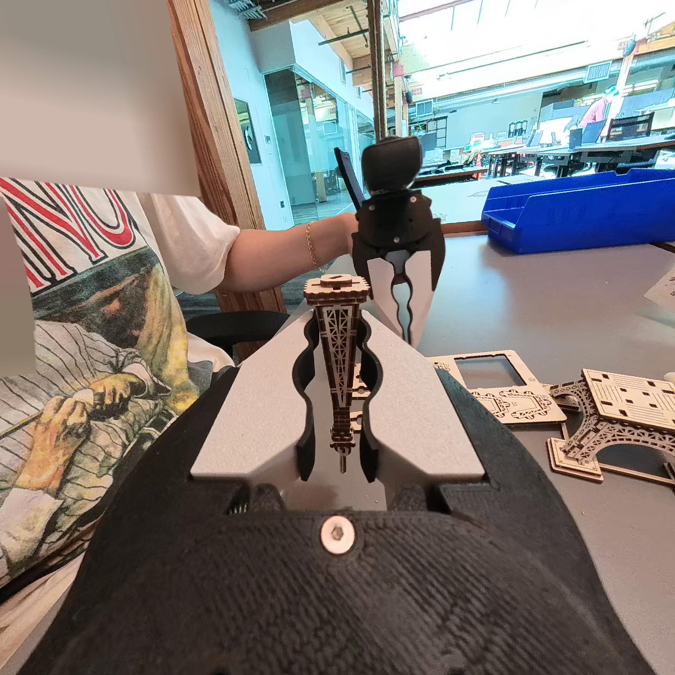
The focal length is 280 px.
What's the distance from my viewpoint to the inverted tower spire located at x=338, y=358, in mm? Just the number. 142
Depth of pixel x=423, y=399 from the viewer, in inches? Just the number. 3.2
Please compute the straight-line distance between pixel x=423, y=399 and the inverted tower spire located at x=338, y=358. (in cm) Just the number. 6.5
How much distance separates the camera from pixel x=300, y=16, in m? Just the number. 4.034
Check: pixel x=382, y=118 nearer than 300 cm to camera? nope
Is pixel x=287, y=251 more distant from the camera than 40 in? nope
